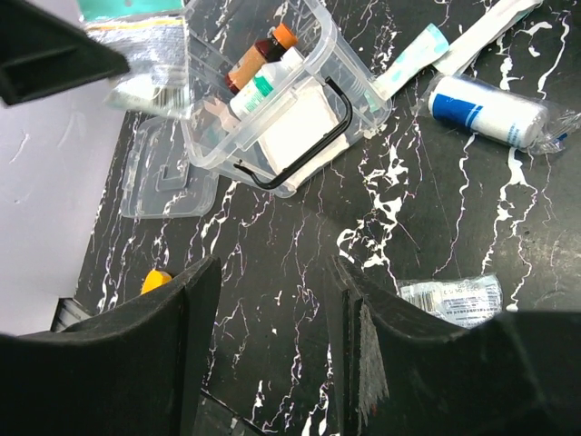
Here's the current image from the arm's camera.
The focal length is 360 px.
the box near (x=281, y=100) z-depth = 27 centimetres
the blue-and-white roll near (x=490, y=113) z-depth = 26 centimetres
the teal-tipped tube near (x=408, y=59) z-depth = 33 centimetres
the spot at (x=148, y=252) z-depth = 56 centimetres
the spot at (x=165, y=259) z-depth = 52 centimetres
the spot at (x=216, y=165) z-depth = 31 centimetres
